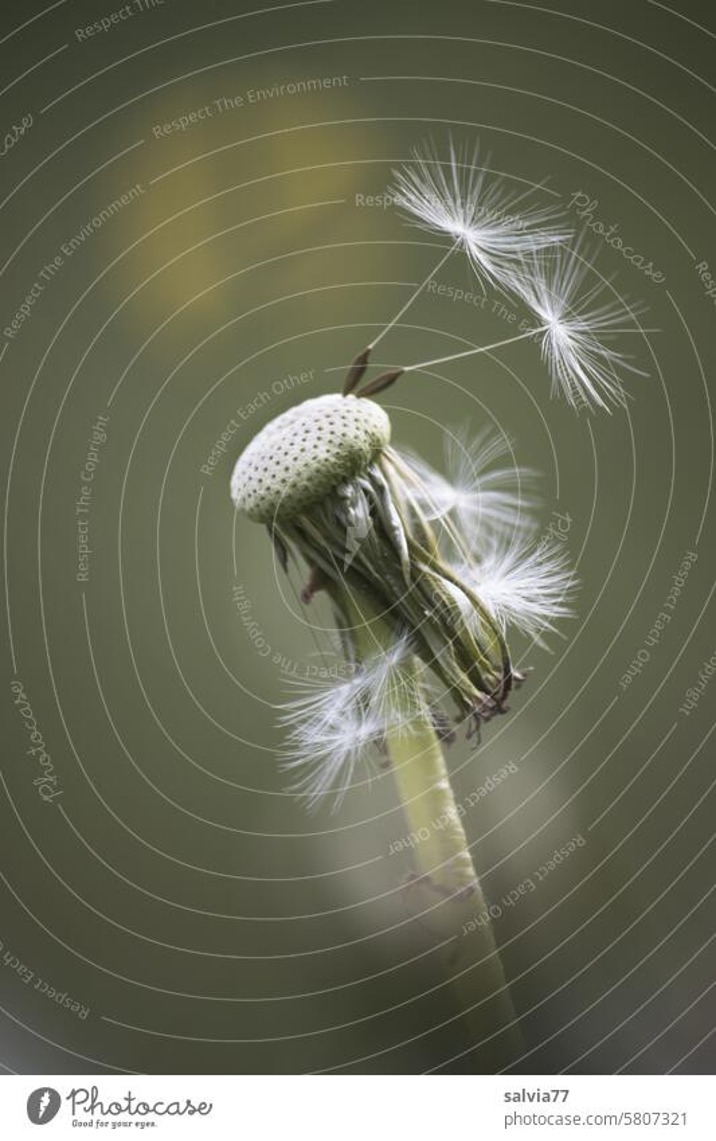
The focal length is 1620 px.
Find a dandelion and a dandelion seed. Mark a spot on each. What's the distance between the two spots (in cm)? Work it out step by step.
Dandelion: pixel (433, 554), depth: about 9.3 cm
Dandelion seed: pixel (476, 211), depth: about 10.0 cm
Gap across the image: about 2.1 cm
Depth gap = 10.0 - 9.3 = 0.7 cm
Straight-line distance = sqrt(gap across the image^2 + depth gap^2) = sqrt(2.1^2 + 0.7^2) = 2.2 cm
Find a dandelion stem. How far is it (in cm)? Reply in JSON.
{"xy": [446, 868], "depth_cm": 9.7}
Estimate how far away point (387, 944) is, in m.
0.100
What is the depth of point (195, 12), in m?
0.101
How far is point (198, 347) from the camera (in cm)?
10.1
